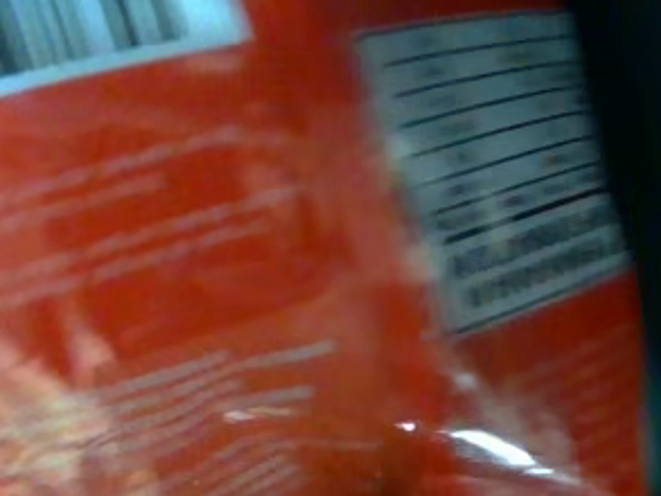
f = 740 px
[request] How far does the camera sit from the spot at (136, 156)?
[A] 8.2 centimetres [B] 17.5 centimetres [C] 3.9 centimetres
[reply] A
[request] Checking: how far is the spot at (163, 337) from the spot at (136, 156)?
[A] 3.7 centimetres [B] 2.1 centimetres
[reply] B
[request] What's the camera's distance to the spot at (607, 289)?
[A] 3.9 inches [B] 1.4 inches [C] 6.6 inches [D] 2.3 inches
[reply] A
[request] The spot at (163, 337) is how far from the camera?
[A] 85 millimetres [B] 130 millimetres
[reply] A
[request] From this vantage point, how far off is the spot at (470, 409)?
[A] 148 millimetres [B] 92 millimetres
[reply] B
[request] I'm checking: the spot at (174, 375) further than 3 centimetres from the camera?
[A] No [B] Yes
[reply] B
